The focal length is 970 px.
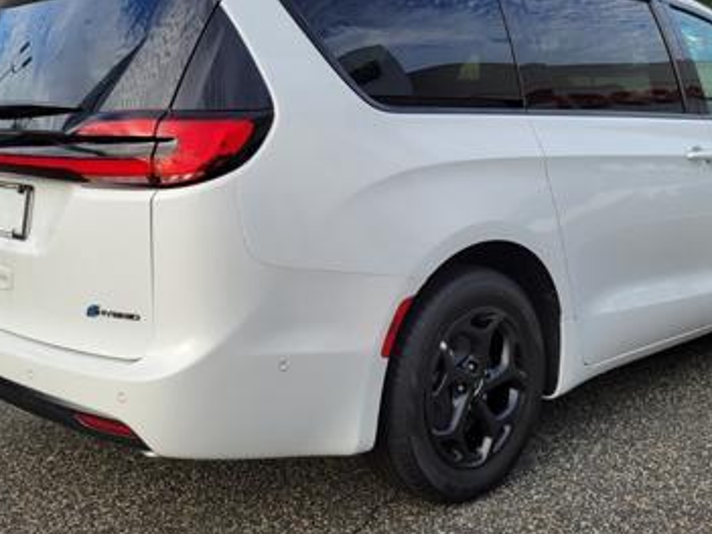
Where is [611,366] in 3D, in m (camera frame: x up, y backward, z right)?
(-0.36, -3.55, 0.92)

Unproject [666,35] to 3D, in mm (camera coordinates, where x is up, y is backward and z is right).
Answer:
(924, -3832, 1240)

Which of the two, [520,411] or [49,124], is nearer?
[49,124]

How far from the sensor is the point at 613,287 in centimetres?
345

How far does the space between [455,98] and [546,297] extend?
29.4 inches

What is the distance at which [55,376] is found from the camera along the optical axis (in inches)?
104

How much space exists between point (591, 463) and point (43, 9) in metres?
2.31

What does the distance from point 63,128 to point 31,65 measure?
1.35ft

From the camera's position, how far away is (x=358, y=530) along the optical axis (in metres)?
2.91

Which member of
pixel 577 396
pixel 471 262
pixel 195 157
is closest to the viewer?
pixel 195 157

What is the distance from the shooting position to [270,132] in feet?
8.03

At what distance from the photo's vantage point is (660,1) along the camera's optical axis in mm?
3892

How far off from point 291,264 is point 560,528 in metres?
1.15

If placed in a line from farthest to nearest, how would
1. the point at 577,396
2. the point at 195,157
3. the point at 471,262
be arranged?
the point at 577,396, the point at 471,262, the point at 195,157

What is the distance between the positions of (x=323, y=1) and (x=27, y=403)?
1.40m

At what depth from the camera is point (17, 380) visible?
2.77 m

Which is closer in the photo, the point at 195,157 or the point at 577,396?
the point at 195,157

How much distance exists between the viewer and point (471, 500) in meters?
3.04

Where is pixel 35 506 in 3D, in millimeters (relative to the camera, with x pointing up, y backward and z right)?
(-734, -3074, -989)

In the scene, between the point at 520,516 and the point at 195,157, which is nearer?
the point at 195,157

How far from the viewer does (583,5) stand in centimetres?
352

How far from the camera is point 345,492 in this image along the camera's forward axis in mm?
3145

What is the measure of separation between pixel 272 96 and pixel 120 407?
0.88 metres
